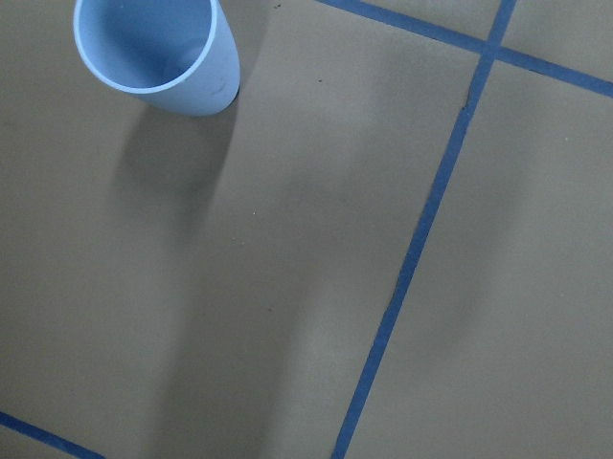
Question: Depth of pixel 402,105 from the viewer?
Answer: Pixel 402,105 sits about 325 mm away.

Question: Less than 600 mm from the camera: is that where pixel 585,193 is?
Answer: yes

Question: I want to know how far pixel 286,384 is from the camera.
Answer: It's about 335 mm away.

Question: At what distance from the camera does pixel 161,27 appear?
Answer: Looks like 300 mm.

